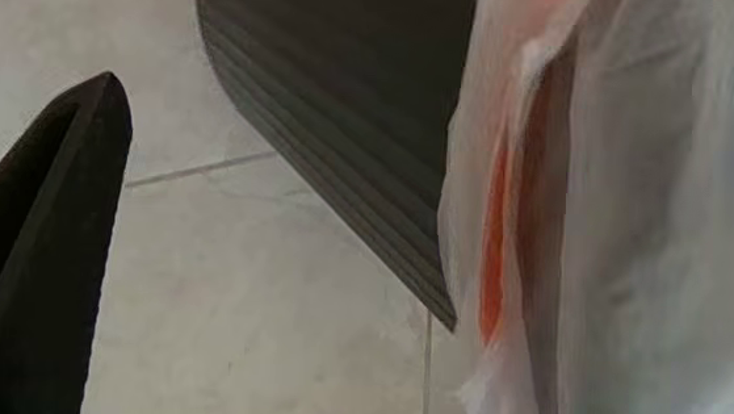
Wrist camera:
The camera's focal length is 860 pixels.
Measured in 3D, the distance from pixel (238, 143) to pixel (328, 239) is 78 millimeters.
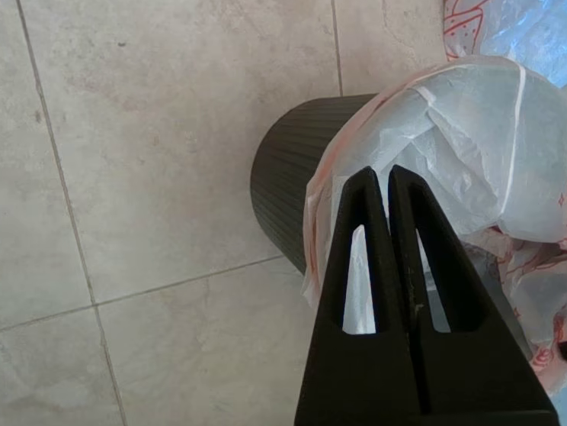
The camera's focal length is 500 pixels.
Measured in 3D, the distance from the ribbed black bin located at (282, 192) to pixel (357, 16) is 246 millimeters.
